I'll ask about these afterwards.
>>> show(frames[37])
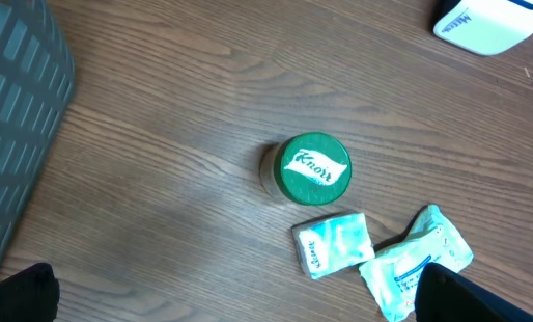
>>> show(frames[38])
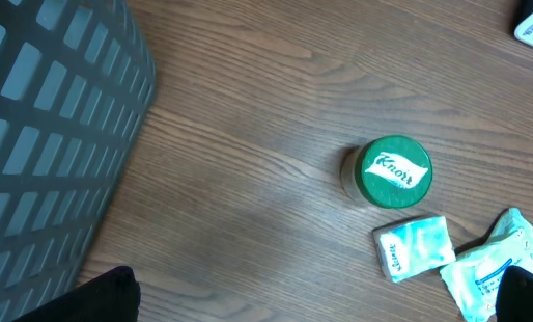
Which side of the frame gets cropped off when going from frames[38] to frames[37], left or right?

left

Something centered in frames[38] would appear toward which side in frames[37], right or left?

left

